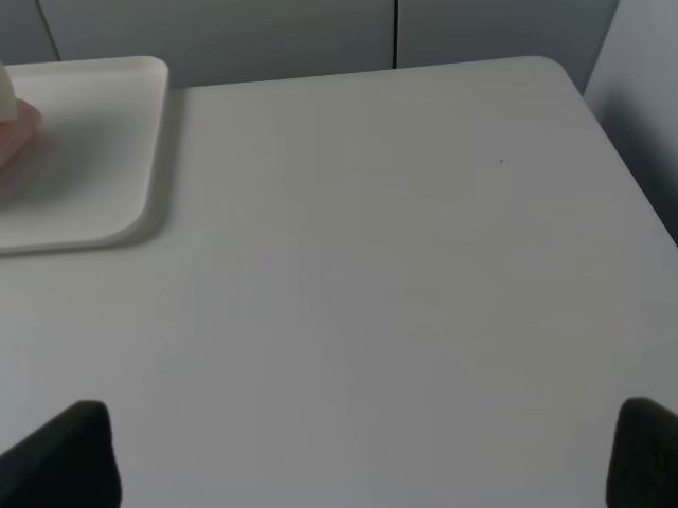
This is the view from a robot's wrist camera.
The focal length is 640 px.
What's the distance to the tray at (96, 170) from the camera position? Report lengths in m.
~0.565 meters
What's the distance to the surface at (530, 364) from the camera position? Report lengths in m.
~0.428 meters
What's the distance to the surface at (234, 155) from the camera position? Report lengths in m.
~0.574 meters
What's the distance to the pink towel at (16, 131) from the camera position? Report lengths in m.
~0.581 meters
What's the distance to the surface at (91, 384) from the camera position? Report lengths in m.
~0.423 meters
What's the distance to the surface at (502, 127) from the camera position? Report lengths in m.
~0.594 meters
